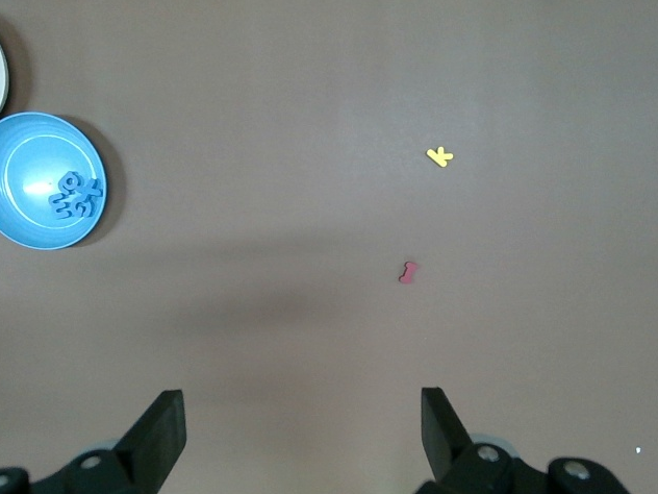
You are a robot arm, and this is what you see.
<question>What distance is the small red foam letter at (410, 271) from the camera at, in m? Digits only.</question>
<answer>0.602</answer>
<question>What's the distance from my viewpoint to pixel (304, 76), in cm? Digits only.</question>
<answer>56.6</answer>
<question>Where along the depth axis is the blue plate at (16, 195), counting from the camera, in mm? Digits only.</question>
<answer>604</answer>
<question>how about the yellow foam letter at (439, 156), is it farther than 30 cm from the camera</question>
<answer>yes</answer>
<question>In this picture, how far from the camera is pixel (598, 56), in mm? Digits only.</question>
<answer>546</answer>
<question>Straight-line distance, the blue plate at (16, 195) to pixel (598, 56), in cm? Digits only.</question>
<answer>86.3</answer>
